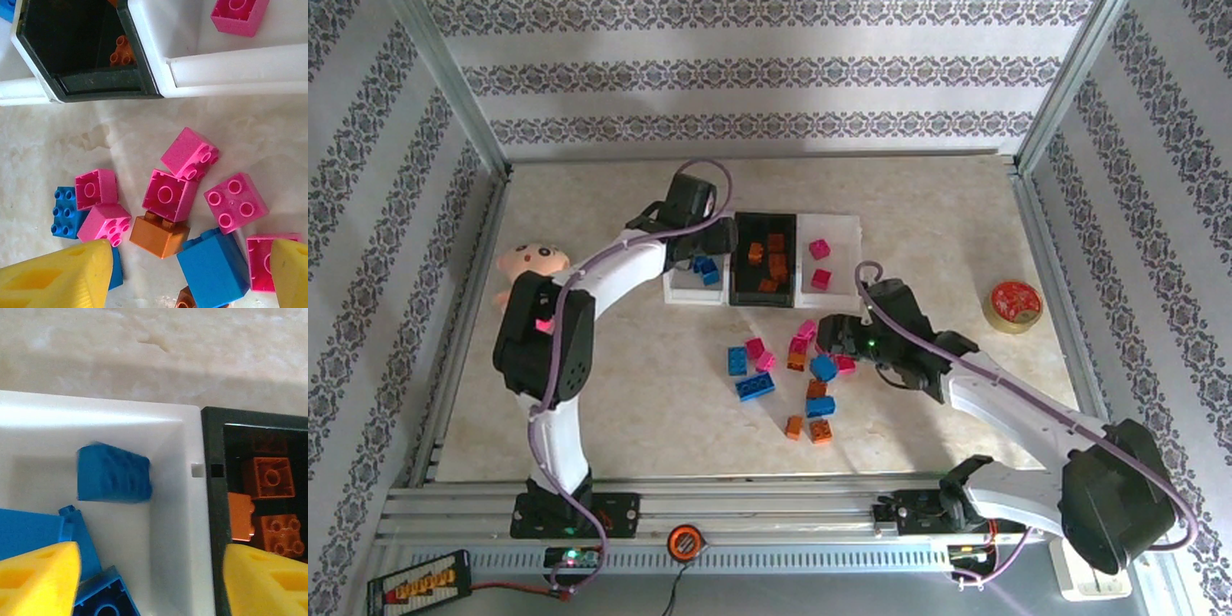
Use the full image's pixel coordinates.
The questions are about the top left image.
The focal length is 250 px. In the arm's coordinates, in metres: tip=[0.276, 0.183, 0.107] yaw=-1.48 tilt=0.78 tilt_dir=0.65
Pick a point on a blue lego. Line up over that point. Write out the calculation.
Blue lego: pixel (212, 265)
Spot straight below the gripper: (255, 229)
Error right in the image ≈ -0.020 m
Error up in the image ≈ -0.019 m
Image right, in the arm's axes = (cos(yaw), sin(yaw)) = (cos(-1.48), sin(-1.48)) = (0.091, -0.996)
Image up, in the arm's axes = (-sin(yaw), cos(yaw)) = (0.996, 0.091)
Move = error right × image right + error up × image up = -0.020 × (0.091, -0.996) + (-0.019) × (0.996, 0.091) = (-0.021, 0.018) m
New position = tip + move = (0.276, 0.183) + (-0.021, 0.018) = (0.255, 0.201) m
Distance to move = √((-0.021)² + 0.018²) = 0.028 m
Lined up already (within 0.02 m)? 0.028 ≥ 0.02, so no
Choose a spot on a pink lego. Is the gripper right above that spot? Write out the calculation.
Pink lego: pixel (239, 14)
Spot straight below the gripper: (255, 229)
Error right in the image ≈ 0.004 m
Error up in the image ≈ 0.153 m
Image right, in the arm's axes = (cos(yaw), sin(yaw)) = (cos(-1.48), sin(-1.48)) = (0.091, -0.996)
Image up, in the arm's axes = (-sin(yaw), cos(yaw)) = (0.996, 0.091)
Move = error right × image right + error up × image up = 0.004 × (0.091, -0.996) + 0.153 × (0.996, 0.091) = (0.153, 0.010) m
New position = tip + move = (0.276, 0.183) + (0.153, 0.010) = (0.429, 0.193) m
Distance to move = √(0.153² + 0.010²) = 0.153 m
Lined up (within 0.02 m)? 0.153 ≥ 0.02, so no
